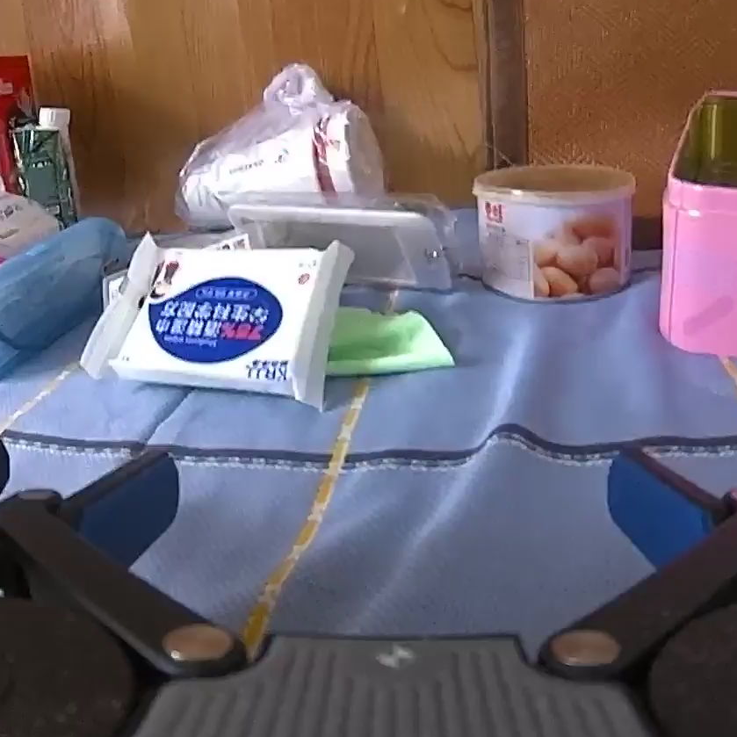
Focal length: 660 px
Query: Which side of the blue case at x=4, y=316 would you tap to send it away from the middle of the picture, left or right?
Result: Right
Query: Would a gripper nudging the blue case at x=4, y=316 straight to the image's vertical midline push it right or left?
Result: Right
